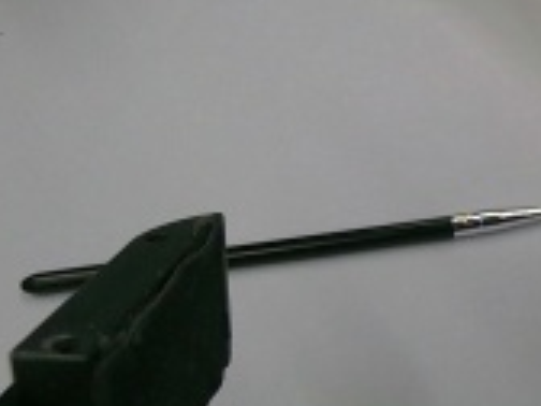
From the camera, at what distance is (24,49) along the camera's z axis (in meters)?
0.274

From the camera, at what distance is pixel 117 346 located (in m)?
0.071

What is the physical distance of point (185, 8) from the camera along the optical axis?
0.275 meters

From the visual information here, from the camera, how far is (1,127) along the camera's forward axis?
0.248 metres

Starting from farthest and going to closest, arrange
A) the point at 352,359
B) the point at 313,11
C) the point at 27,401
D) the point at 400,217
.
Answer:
1. the point at 313,11
2. the point at 400,217
3. the point at 352,359
4. the point at 27,401

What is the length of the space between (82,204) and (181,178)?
0.096ft

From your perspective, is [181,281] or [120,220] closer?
[181,281]

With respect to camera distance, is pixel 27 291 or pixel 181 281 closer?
pixel 181 281

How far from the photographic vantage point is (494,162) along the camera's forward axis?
0.199 meters

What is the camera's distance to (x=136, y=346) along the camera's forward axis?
0.074m

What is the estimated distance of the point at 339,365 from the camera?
169 millimetres

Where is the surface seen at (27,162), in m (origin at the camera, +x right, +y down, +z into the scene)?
(-0.073, -0.012, 0.235)

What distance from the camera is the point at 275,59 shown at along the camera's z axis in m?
0.247

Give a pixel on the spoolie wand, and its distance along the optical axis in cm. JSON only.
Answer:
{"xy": [375, 240], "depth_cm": 18.7}

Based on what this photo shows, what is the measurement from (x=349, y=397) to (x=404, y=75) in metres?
0.114

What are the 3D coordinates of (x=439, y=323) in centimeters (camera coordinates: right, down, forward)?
(4.2, 3.0, 17.0)
